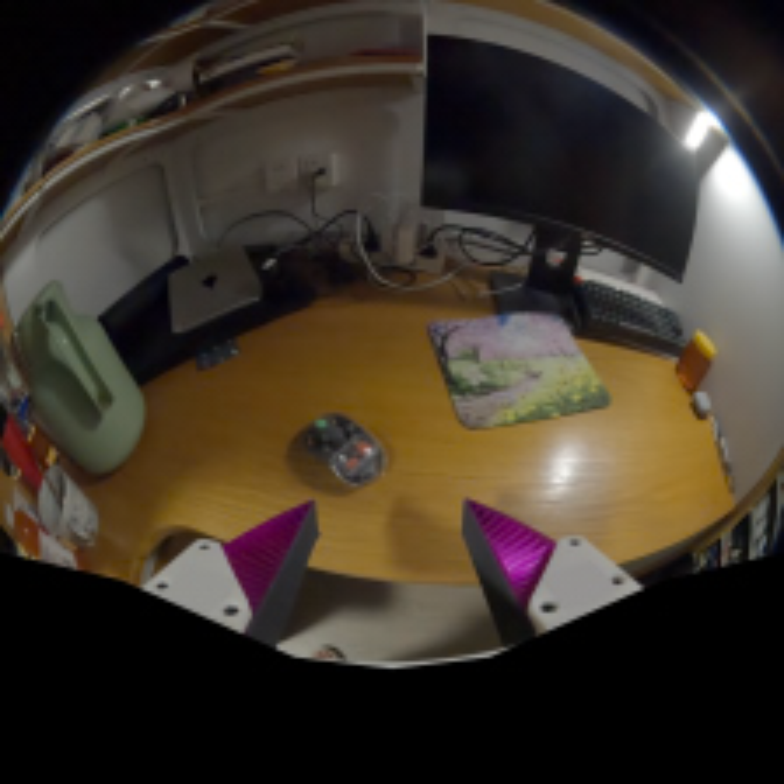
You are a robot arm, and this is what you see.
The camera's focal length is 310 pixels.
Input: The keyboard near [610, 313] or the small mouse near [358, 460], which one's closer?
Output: the small mouse
